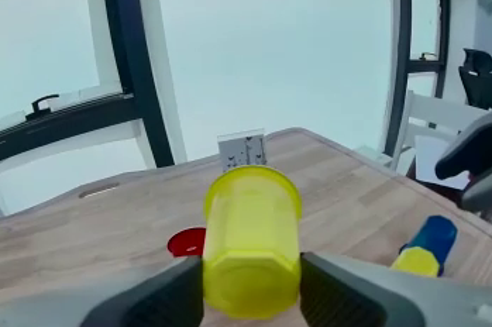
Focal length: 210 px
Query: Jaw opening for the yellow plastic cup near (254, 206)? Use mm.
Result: Around 45 millimetres
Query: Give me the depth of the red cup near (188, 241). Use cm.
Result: Around 27.2 centimetres
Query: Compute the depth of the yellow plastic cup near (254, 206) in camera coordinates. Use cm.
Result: Around 10.9 centimetres
